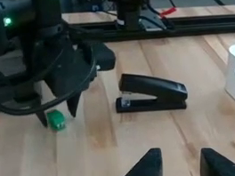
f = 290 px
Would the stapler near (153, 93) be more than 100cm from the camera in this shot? nope
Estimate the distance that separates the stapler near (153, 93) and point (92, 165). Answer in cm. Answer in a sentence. Taking depth into account, the stapler near (153, 93) and point (92, 165) are 15.6cm apart.
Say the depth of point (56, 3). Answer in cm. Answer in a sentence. Point (56, 3) is at a depth of 34.5cm.
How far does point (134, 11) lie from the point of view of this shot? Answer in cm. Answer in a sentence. Along the camera's viewing axis, point (134, 11) is 68.3cm out.
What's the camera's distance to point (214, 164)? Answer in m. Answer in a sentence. Relative to the camera, point (214, 164) sits at a depth of 0.086m.
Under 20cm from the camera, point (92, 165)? nope
